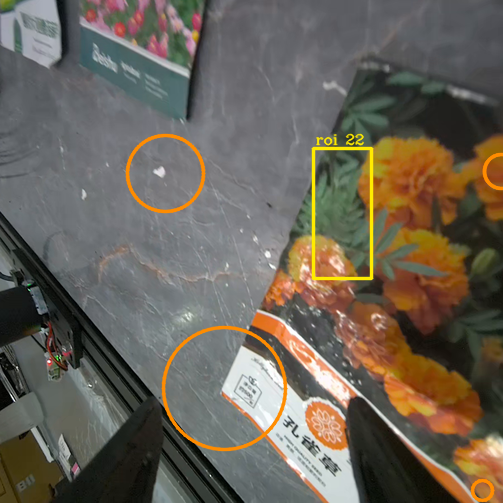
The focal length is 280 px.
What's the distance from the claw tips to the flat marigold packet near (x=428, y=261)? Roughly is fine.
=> 3 in
